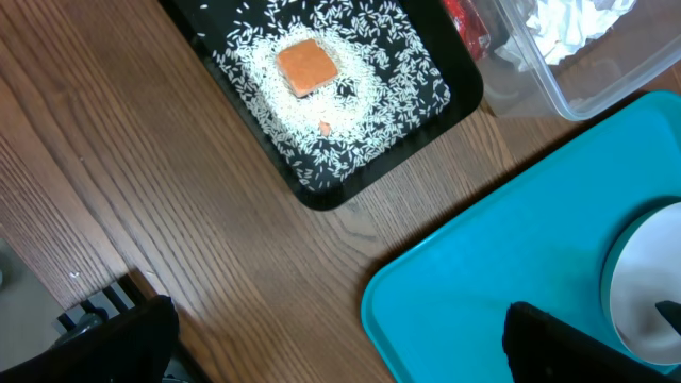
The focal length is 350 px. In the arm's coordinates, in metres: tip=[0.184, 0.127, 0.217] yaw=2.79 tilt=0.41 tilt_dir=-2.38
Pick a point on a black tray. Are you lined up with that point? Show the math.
Black tray: pixel (204, 33)
Going straight down, the gripper lands at: (294, 206)
Gap right in the image ~ -0.074 m
Gap up in the image ~ 0.146 m
Image right, in the arm's axes = (cos(yaw), sin(yaw)) = (cos(2.79), sin(2.79)) = (-0.939, 0.344)
Image up, in the arm's axes = (-sin(yaw), cos(yaw)) = (-0.344, -0.939)
Move = gap right * image right + gap up * image up = -0.074 * (-0.939, 0.344) + 0.146 * (-0.344, -0.939) = (0.019, -0.163) m
Goal = tip + move = (0.184, 0.127) + (0.019, -0.163) = (0.203, -0.036) m
Length of the move = sqrt(0.019**2 + (-0.163)**2) = 0.164 m
Lined up (within 0.02 m)? 0.164 >= 0.02, so no
